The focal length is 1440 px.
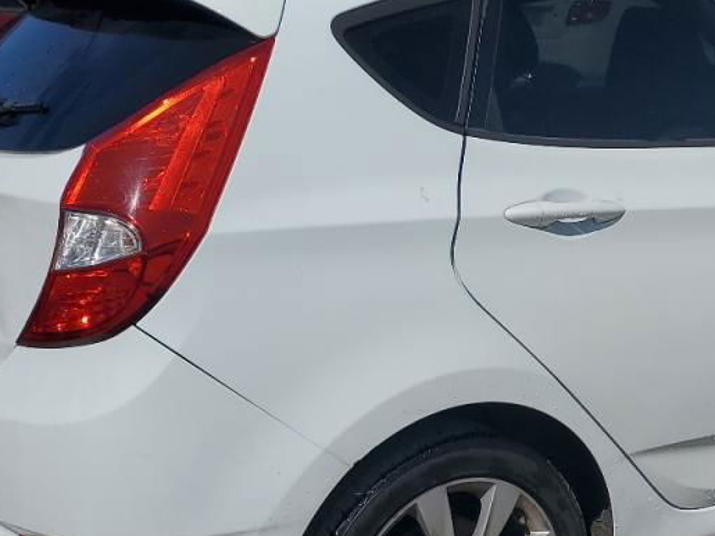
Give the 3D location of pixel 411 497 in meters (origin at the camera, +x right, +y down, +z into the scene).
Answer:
(0.11, 0.45, 2.85)

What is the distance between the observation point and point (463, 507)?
9.82 feet

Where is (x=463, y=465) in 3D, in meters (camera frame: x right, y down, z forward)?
(0.21, 0.40, 2.89)

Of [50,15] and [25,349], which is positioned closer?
[25,349]

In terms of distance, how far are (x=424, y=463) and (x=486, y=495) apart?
0.19 metres

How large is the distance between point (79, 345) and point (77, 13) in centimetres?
89

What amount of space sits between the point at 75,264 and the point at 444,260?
0.69m

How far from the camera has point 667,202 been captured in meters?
3.08

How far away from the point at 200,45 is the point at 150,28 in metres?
0.19

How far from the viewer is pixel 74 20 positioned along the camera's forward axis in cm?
326

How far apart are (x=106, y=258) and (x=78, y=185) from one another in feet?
0.51

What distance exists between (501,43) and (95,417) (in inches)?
44.6

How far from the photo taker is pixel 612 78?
10.5 feet

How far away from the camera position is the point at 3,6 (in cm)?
688

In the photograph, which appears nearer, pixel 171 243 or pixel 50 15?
pixel 171 243

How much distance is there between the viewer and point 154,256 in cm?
268

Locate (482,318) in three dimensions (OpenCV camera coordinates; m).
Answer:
(0.25, 0.10, 2.87)

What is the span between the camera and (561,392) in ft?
9.77

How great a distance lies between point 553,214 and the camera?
2.93 m

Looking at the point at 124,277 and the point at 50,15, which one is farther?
the point at 50,15

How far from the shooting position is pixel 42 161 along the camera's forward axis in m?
2.87
